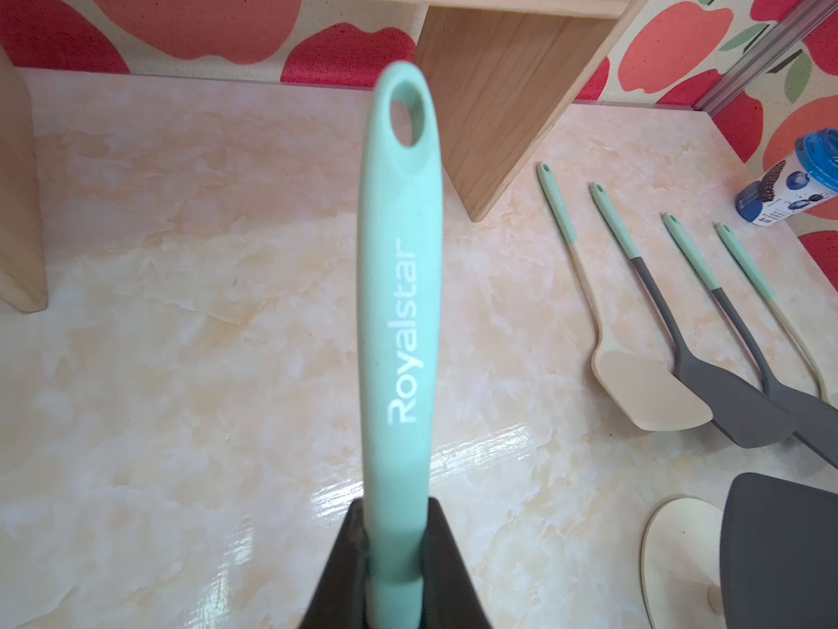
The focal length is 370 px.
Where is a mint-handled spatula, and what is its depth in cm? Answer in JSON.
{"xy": [399, 210], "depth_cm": 6.9}
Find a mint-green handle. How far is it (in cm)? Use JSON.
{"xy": [679, 233], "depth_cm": 49.2}
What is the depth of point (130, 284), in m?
0.281
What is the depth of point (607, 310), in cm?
41.2
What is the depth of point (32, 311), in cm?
25.4
